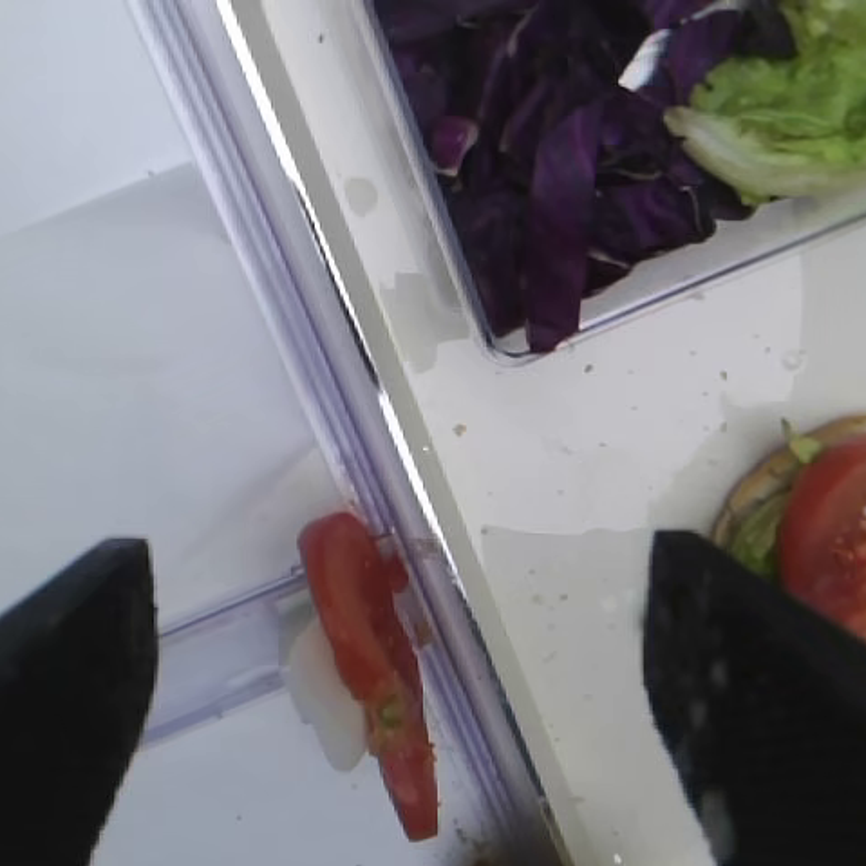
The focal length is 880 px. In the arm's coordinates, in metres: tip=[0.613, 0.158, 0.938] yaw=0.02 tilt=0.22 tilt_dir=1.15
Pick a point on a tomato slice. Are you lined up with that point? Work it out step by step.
Tomato slice: at (351, 579)
Spot straight below the gripper: (347, 394)
Offset right in the picture ≈ -0.003 m
Offset up in the picture ≈ -0.038 m
Picture right, in the arm's axes = (cos(yaw), sin(yaw)) = (cos(0.02), sin(0.02)) = (1.000, 0.020)
Picture up, in the arm's axes = (-sin(yaw), cos(yaw)) = (-0.020, 1.000)
Move = offset right × picture right + offset up × picture up = -0.003 × (1.000, 0.020) + (-0.038) × (-0.020, 1.000) = (-0.002, -0.038) m
New position = tip + move = (0.613, 0.158) + (-0.002, -0.038) = (0.611, 0.120) m
Distance to move = √((-0.002)² + (-0.038)²) = 0.038 m
Lined up (within 0.02 m)? 0.038 ≥ 0.02, so no
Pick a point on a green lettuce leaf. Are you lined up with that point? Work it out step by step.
Green lettuce leaf: at (810, 125)
Spot straight below the gripper: (347, 394)
Offset right in the picture ≈ 0.131 m
Offset up in the picture ≈ 0.077 m
Picture right, in the arm's axes = (cos(yaw), sin(yaw)) = (cos(0.02), sin(0.02)) = (1.000, 0.020)
Picture up, in the arm's axes = (-sin(yaw), cos(yaw)) = (-0.020, 1.000)
Move = offset right × picture right + offset up × picture up = 0.131 × (1.000, 0.020) + 0.077 × (-0.020, 1.000) = (0.129, 0.080) m
New position = tip + move = (0.613, 0.158) + (0.129, 0.080) = (0.742, 0.238) m
Distance to move = √(0.129² + 0.080²) = 0.152 m
Lined up (within 0.02 m)? 0.152 ≥ 0.02, so no
